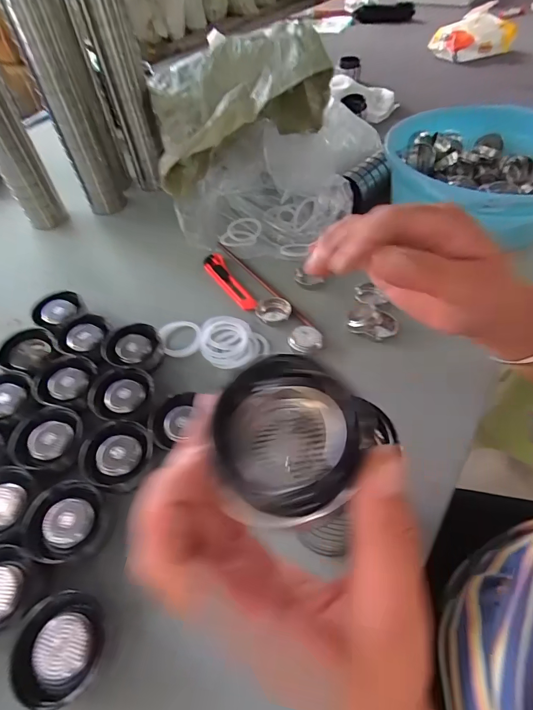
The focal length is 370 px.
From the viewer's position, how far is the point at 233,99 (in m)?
0.511

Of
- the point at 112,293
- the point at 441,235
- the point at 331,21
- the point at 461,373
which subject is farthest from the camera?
the point at 331,21

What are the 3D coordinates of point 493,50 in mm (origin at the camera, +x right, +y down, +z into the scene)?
(662, -890, 1087)

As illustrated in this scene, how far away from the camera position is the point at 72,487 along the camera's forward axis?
341 millimetres

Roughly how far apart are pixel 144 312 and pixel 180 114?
0.360m

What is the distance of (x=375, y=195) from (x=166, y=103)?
15.43 inches

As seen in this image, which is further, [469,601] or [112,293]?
[112,293]

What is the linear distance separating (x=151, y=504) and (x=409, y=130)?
68.7 centimetres

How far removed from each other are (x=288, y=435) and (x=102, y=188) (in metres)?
0.689

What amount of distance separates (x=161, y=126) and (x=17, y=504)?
2.144ft

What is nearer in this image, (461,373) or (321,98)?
(461,373)

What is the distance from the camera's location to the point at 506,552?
0.354m

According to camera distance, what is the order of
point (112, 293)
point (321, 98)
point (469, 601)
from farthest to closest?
point (112, 293), point (321, 98), point (469, 601)

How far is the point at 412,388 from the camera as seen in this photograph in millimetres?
454

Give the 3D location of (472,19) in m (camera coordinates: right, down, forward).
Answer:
(0.586, -0.956, 1.059)

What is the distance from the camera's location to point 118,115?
2.120ft

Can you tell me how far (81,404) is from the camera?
1.349ft

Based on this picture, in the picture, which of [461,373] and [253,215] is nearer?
[461,373]

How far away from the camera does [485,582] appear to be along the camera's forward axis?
330mm

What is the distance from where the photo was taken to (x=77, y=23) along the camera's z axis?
551mm

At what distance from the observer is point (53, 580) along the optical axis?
317 mm

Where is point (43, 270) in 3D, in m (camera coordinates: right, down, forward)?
(-0.415, -0.157, 0.676)
